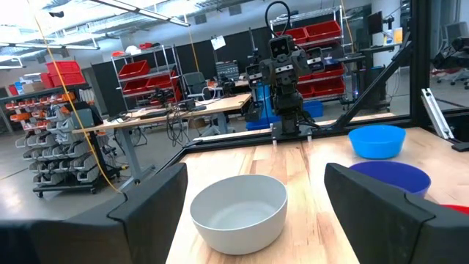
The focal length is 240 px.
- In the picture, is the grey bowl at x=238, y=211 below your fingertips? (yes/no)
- Yes
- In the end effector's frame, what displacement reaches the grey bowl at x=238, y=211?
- 0.7cm to the left, 23.5cm down, 27.5cm forward
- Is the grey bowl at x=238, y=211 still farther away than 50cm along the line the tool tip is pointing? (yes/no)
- No
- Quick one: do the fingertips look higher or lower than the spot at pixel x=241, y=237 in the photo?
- Higher
